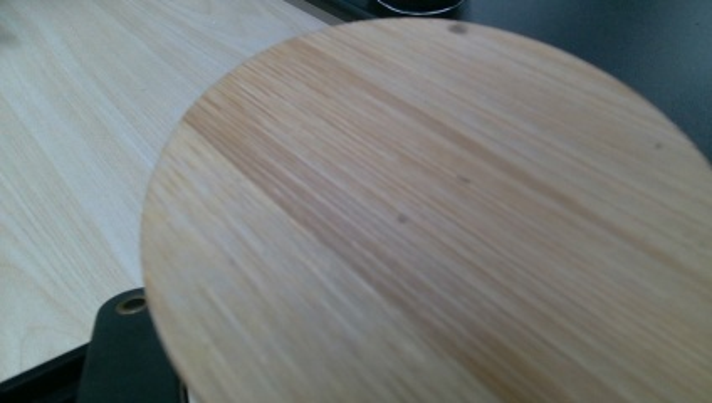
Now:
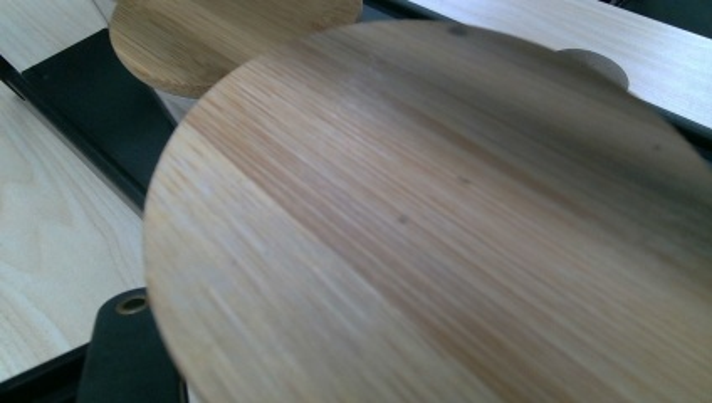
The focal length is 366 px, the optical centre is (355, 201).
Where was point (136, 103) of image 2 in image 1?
out of view
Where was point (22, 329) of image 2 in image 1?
[242, 61]
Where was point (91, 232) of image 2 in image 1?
[275, 21]
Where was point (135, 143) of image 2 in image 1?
out of view
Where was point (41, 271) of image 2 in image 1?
[246, 37]
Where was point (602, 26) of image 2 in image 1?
out of view
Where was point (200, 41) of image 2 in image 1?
out of view
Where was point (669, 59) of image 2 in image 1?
out of view
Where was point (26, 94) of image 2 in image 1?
out of view
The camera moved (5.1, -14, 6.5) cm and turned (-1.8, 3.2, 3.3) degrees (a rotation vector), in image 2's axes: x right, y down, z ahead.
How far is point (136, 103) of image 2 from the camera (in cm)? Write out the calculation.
Match in image 1: out of view, so can't triangulate
Depth by eye ≈ 20.4 cm
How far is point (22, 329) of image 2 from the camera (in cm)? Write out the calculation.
Match in image 1: (242, 61)
Lens distortion: small
With the camera's turn undone = (242, 61) rotated by (1.8, -3.2, -3.3) degrees = (209, 52)
Shift in y = 52 - 329 = -277 px
Pixels from centre = 52 - 201 = -149 px
Depth = (focal length * move down - pixels from centre * move ahead) / shift = (366 * (-14) - (-149) * 6.5) / (-277) = (-5124 - (-968.5)) / (-277) = -4155.5 / (-277) = 15.0 cm
